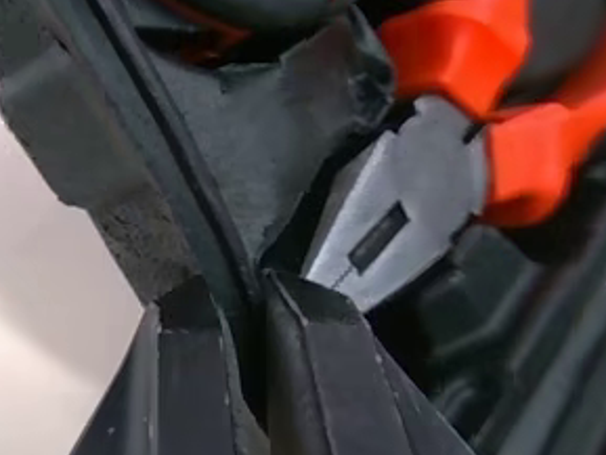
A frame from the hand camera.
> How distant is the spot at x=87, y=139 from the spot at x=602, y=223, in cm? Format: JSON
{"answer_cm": 9.8}
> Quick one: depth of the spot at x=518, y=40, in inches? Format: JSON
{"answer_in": 5.7}
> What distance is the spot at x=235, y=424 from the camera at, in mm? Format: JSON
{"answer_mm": 69}
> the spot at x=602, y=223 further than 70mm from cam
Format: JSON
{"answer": true}
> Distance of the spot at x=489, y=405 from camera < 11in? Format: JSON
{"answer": true}
